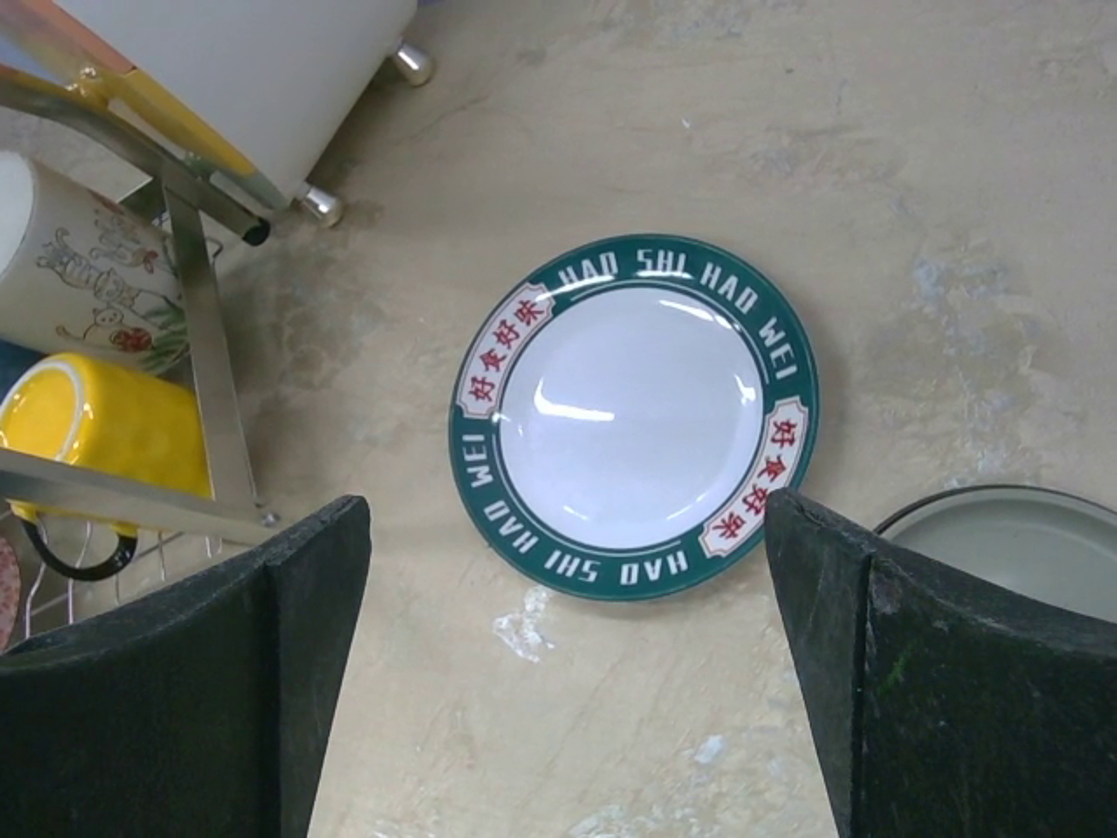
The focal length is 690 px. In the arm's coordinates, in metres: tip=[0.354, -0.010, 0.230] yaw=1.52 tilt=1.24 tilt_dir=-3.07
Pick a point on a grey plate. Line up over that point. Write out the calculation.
Grey plate: pixel (1037, 542)
Going straight down, the gripper lands at: (724, 588)
Gap right in the picture ~ 0.135 m
Gap up in the picture ~ 0.012 m
Picture right, in the arm's axes = (cos(yaw), sin(yaw)) = (cos(1.52), sin(1.52)) = (0.051, 0.999)
Picture up, in the arm's axes = (-sin(yaw), cos(yaw)) = (-0.999, 0.051)
Move = gap right * picture right + gap up * picture up = 0.135 * (0.051, 0.999) + 0.012 * (-0.999, 0.051) = (-0.005, 0.135) m
Goal = tip + move = (0.354, -0.010) + (-0.005, 0.135) = (0.349, 0.125) m
Distance to move = sqrt((-0.005)**2 + 0.135**2) = 0.135 m
Lined up already (within 0.02 m)? 0.135 >= 0.02, so no
